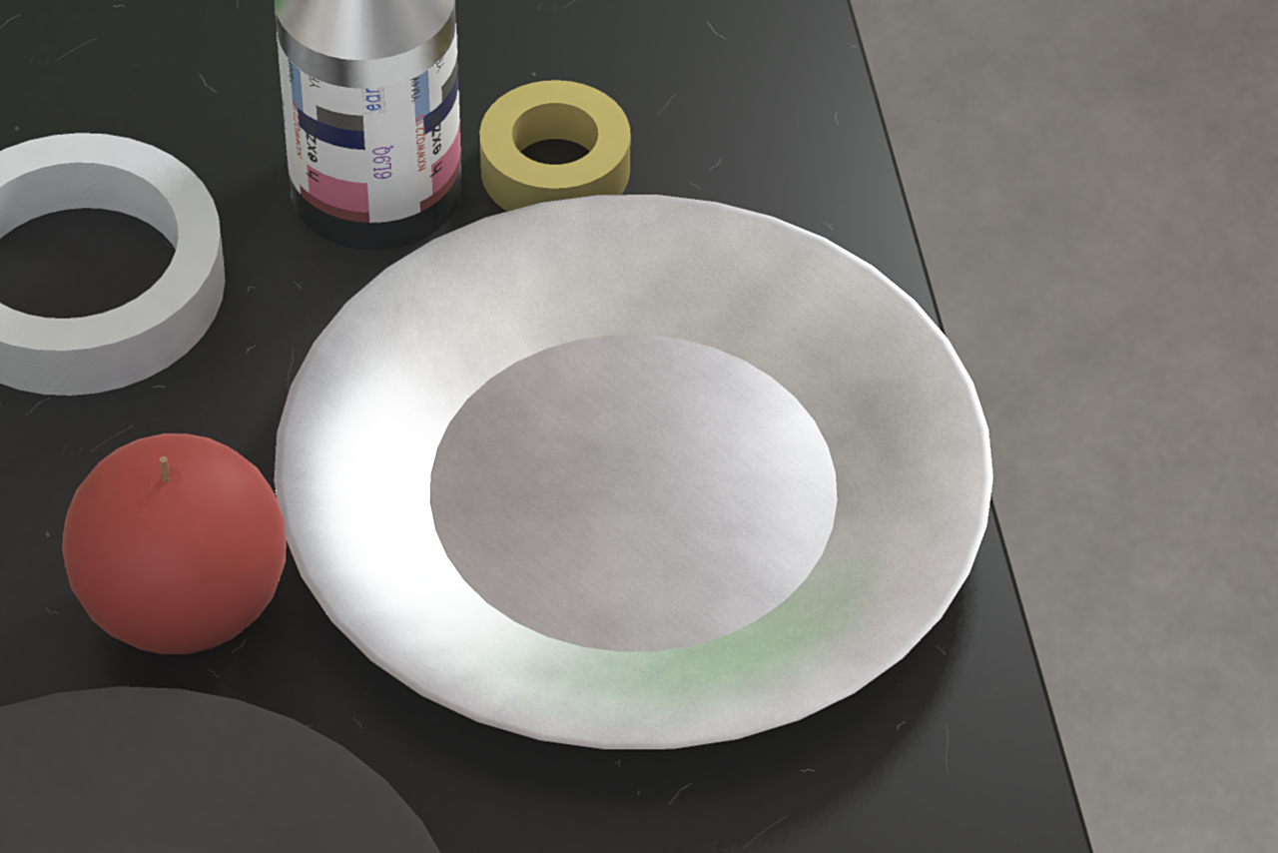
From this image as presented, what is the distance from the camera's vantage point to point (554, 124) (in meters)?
1.38

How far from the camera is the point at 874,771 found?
1.21m

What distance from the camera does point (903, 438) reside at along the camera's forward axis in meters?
1.28

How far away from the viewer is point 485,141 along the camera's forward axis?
1.36 meters

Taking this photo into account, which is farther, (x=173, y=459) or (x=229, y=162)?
(x=229, y=162)

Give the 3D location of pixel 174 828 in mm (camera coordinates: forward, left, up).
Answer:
(1181, 148, -128)

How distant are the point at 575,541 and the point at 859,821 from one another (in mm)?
144

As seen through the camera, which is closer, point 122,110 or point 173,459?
point 173,459

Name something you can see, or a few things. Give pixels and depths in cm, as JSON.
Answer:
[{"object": "plate", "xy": [633, 471], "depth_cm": 128.1}]

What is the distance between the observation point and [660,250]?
1333 millimetres

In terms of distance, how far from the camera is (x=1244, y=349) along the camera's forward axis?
255.8 centimetres

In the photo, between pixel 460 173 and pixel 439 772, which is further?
pixel 460 173

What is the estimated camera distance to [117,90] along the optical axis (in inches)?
55.21

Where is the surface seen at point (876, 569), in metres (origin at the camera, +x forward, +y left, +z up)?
(1.245, -0.080, -0.048)

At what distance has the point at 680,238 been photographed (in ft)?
4.38

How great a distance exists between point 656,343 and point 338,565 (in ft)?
0.51

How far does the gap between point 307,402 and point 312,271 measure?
82 millimetres

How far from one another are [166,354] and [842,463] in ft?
0.80
